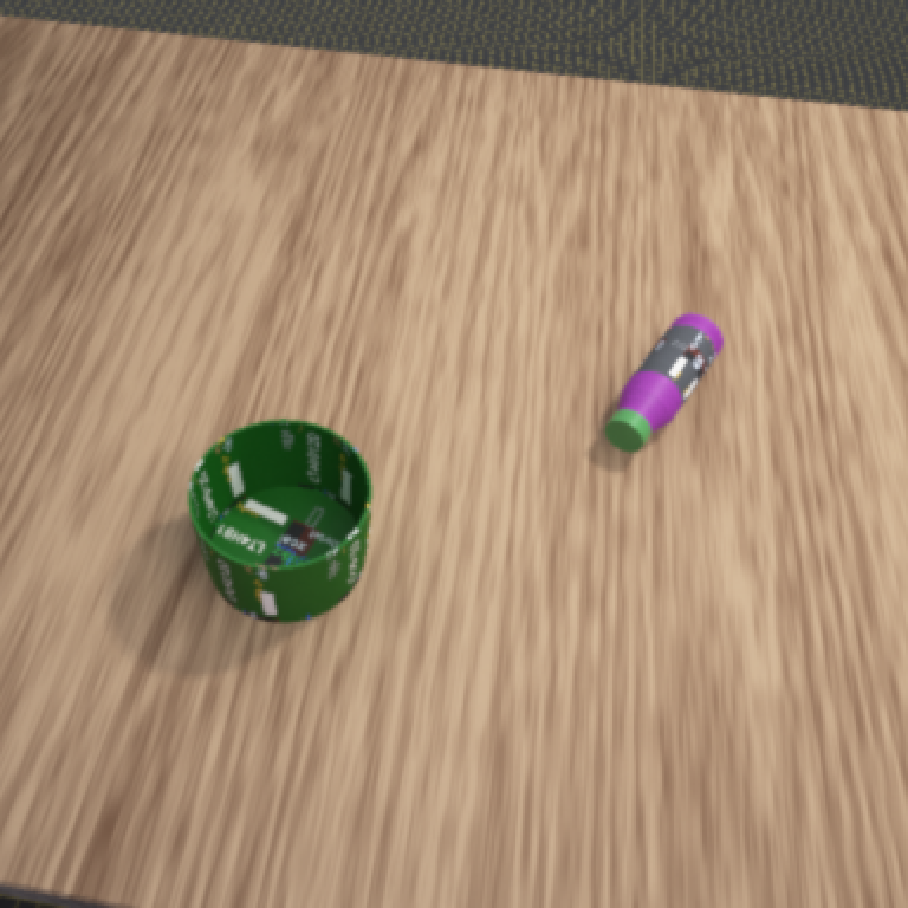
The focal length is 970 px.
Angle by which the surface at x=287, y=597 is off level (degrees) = 87
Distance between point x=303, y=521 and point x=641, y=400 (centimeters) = 26
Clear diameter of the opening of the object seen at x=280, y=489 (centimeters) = 11
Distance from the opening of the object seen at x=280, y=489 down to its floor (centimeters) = 7
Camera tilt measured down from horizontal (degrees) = 52
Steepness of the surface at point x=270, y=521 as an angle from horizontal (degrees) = 0
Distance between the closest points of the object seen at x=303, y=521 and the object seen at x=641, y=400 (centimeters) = 19
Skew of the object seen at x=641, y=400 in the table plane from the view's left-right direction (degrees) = 57
